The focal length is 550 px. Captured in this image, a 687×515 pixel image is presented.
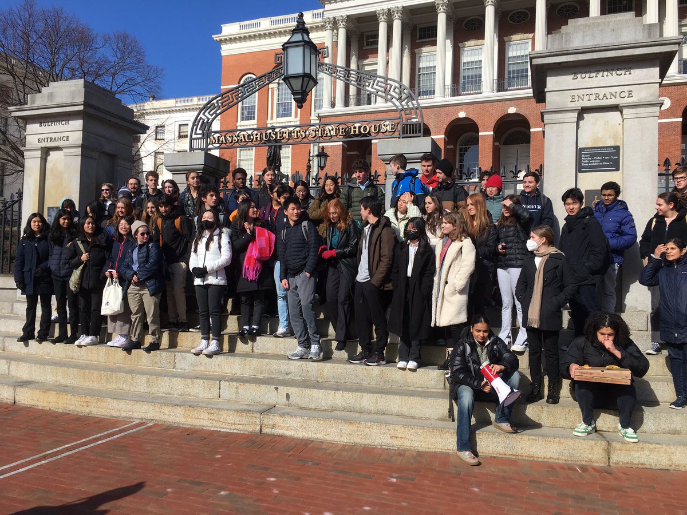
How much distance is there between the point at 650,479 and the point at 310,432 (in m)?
3.17

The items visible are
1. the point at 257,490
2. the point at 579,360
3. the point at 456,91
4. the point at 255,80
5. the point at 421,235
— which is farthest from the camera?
the point at 456,91

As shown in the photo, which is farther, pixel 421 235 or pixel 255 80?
pixel 255 80

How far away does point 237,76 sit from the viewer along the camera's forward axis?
49.3m

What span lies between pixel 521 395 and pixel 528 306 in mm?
963

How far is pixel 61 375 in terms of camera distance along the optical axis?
7.32 metres

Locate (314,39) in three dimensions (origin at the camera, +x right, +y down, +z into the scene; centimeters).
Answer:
(-250, -1891, 4734)

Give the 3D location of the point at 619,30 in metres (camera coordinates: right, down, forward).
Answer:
(3.69, -3.04, 7.32)

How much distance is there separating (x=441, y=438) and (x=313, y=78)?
567 cm

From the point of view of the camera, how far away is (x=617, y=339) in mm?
5336

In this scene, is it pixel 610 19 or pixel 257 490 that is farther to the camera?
pixel 610 19

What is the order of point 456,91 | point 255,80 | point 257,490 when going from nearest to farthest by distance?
point 257,490 < point 255,80 < point 456,91

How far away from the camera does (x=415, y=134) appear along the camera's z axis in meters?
9.23

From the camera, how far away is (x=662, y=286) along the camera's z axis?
19.0 ft

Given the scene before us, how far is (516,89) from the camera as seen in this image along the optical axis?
36.6 m

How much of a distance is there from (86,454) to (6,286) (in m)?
6.26

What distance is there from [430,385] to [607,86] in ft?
15.6

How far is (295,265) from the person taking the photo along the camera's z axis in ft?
22.7

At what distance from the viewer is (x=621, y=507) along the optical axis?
420 cm

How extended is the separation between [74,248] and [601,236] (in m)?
6.96

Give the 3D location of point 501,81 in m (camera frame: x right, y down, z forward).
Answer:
(11.11, -12.36, 38.38)

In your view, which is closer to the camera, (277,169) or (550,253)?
(550,253)

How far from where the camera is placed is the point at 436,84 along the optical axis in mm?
39000
